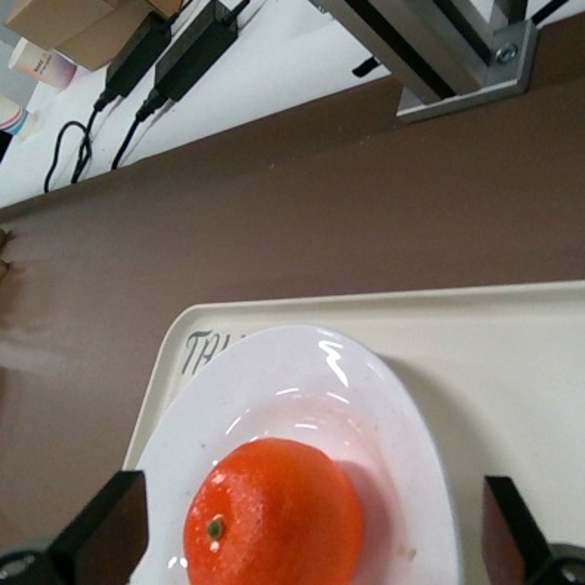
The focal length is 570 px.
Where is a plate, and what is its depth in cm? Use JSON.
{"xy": [305, 384], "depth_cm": 30.0}
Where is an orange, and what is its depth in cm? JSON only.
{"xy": [272, 536], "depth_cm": 20.6}
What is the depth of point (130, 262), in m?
0.536
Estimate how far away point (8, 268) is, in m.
0.812
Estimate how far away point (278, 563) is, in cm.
20.4
